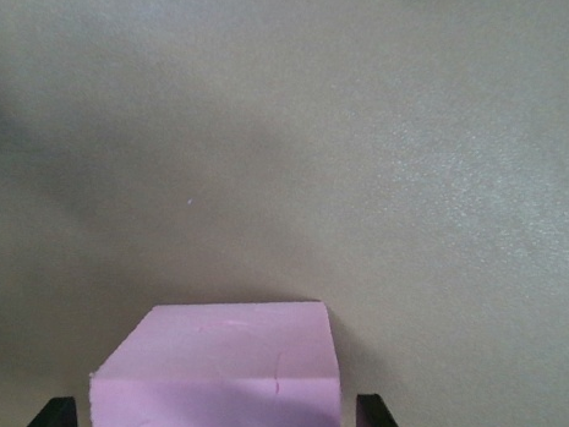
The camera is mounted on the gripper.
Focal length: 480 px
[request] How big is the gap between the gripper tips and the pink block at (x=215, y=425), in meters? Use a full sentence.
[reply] The Euclidean distance from the gripper fingertips to the pink block at (x=215, y=425) is 0.048 m.
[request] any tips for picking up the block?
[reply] line the jaws up with its opposite sides and close gently so you don't dent it.
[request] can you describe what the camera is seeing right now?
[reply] a pink block with a small reddish mark sits at the bottom of the view, on a plain greyish-tan surface. dark gripper tips show on either side of it, and the rest of the surface looks mostly empty with some soft shadows and a bit of shine.
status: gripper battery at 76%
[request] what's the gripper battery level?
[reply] 76%
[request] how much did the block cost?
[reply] can't tell from the photo
